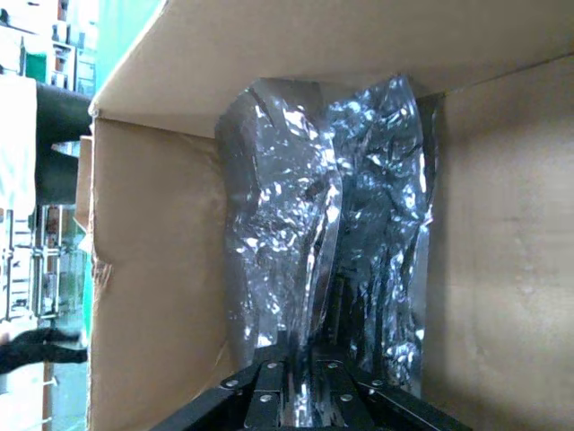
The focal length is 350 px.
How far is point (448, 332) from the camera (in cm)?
20.9
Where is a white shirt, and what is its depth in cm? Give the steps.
Position in the image: (16, 90)
Endpoints: (18, 76), (18, 211)
Size in pixels = 211 - 76 = 135 px
True size: about 39.0 cm
Distance = focal length * true size / size in pixels = 350 * 39.0 / 135 = 101.1 cm
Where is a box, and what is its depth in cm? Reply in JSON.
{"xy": [499, 341], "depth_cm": 18.8}
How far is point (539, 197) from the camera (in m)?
0.175
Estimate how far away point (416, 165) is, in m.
0.194
